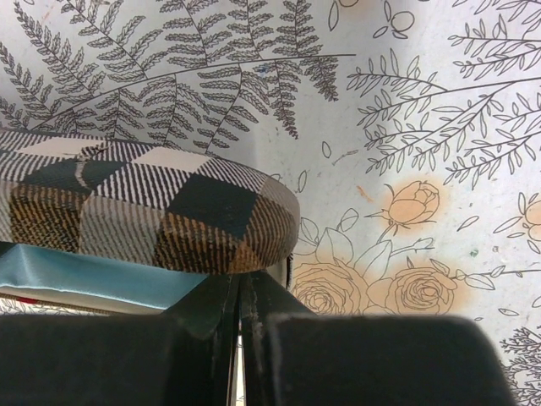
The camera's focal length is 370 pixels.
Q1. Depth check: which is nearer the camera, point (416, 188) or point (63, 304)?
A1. Point (416, 188)

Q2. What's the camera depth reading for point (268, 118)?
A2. Approx. 5.5 inches

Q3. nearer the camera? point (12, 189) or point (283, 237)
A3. Point (12, 189)

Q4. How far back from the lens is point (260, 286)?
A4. Approx. 3.8 inches

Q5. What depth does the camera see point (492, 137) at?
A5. Approx. 5.3 inches

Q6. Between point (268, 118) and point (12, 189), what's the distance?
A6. Approx. 3.5 inches

